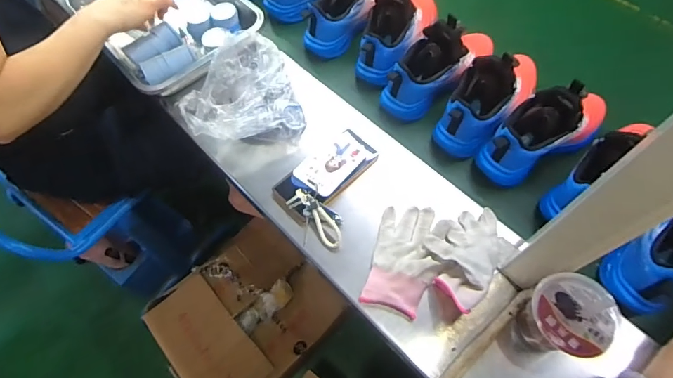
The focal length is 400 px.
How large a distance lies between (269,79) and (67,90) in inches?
11.84

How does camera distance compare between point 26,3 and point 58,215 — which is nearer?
point 26,3

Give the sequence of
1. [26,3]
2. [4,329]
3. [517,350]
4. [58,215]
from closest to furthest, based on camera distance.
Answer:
1. [517,350]
2. [26,3]
3. [58,215]
4. [4,329]

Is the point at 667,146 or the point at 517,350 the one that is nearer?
the point at 667,146

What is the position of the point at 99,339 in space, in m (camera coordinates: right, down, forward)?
(-0.784, 0.496, 1.314)

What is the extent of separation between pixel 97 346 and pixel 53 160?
2.563 ft

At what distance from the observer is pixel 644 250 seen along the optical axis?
0.518 metres

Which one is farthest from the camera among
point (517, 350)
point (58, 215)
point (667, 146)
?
point (58, 215)

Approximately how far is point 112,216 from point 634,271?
0.942m

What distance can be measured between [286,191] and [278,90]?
0.177 meters

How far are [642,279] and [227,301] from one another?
2.806ft

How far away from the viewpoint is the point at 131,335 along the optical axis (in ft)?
3.556

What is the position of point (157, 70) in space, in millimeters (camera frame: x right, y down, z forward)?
(-308, -203, 682)

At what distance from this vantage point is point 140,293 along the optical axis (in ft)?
3.546

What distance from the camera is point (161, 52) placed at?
704 mm

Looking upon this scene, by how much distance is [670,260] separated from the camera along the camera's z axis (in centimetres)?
56.9

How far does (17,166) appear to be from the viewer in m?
0.769

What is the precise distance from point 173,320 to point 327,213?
1.998 ft

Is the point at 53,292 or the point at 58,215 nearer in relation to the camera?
the point at 58,215

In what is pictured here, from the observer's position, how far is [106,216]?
85.7 centimetres

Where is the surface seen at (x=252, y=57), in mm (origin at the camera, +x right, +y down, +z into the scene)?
(-142, -222, 674)

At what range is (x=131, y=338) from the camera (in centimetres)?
108.2

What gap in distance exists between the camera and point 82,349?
1.303 metres
